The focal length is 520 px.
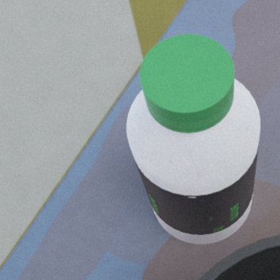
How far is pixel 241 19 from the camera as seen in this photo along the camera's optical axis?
1.000 ft

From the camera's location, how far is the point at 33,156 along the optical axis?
862 mm

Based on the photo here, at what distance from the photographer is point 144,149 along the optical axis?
0.185 metres

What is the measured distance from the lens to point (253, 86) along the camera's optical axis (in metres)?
0.282

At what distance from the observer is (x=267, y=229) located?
24.4 centimetres

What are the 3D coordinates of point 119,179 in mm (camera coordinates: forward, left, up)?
(268, 10, -20)

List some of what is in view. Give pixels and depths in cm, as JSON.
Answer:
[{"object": "bottle", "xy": [195, 139], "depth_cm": 17.2}]

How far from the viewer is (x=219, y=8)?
0.311m

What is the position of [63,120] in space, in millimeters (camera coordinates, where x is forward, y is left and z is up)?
(897, 127, 33)

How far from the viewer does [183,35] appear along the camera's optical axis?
172mm

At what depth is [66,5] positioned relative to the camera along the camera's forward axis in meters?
0.772
